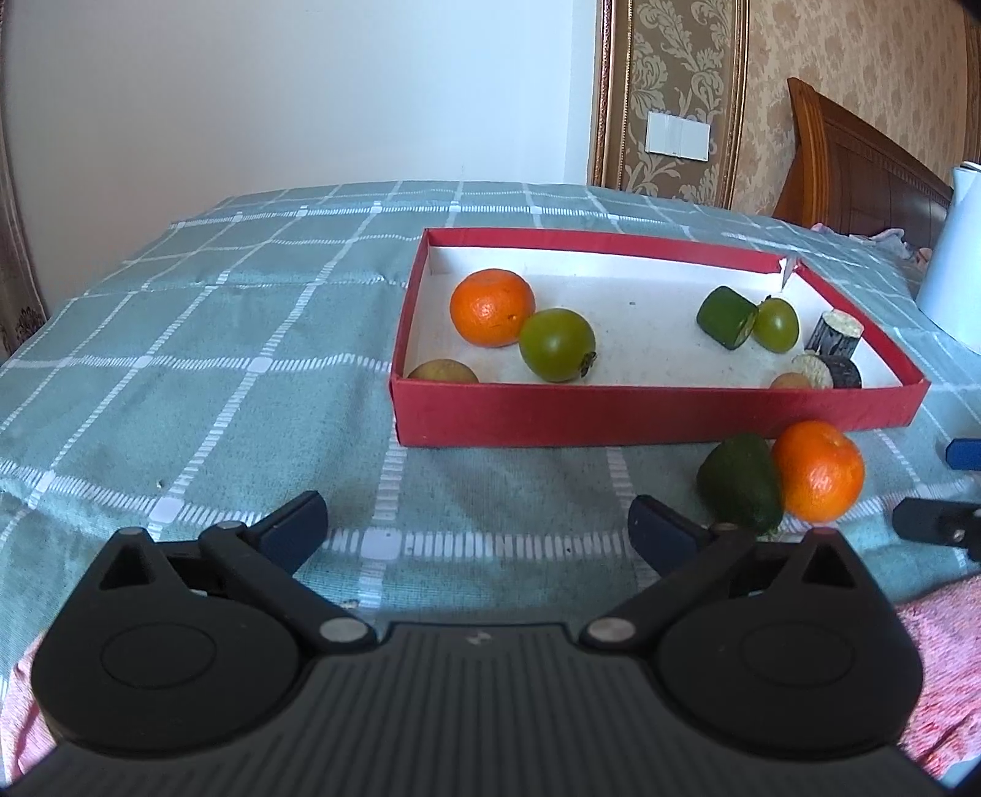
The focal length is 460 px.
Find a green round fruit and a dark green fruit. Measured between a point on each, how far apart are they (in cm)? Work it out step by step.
Green round fruit: at (557, 341), depth ~ 20.0 cm
Dark green fruit: at (737, 482), depth ~ 14.1 cm
Offset across the image ~ 7.9 cm
Depth offset = 20.0 - 14.1 = 5.9 cm
Distance = sqrt(offset across the image**2 + depth offset**2) = sqrt(7.9**2 + 5.9**2) = 9.9 cm
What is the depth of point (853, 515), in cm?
14.5
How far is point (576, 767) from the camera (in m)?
0.035
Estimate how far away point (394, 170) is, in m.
0.793
